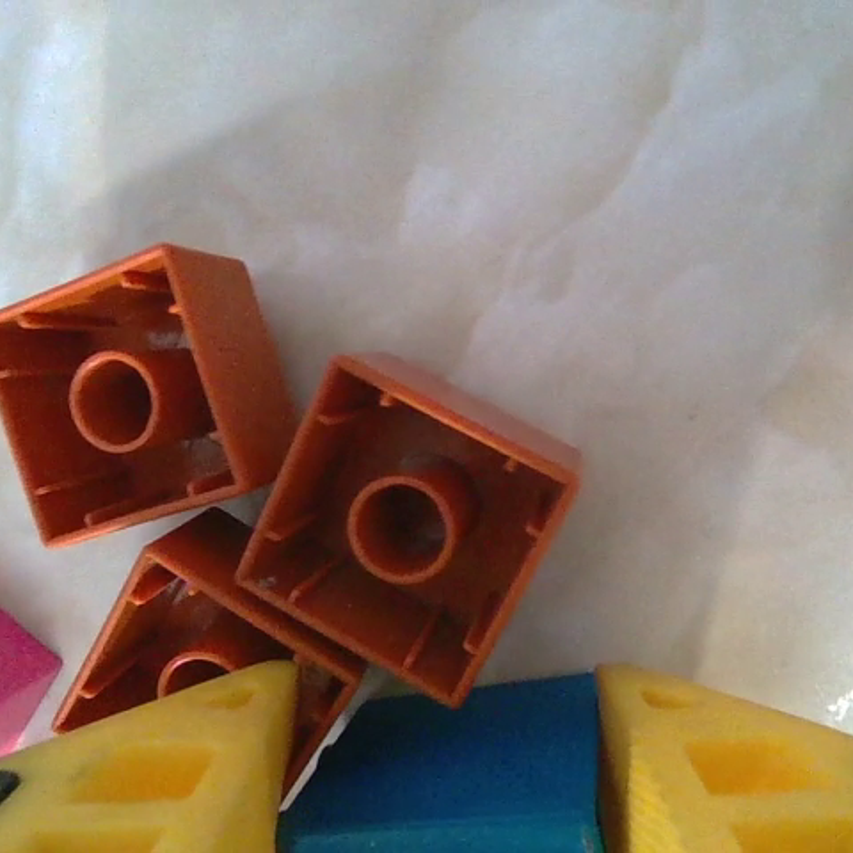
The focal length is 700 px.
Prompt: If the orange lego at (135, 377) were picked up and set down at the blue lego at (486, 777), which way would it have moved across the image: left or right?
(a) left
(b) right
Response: (b) right

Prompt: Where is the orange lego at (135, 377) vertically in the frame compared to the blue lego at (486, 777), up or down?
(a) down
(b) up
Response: (b) up

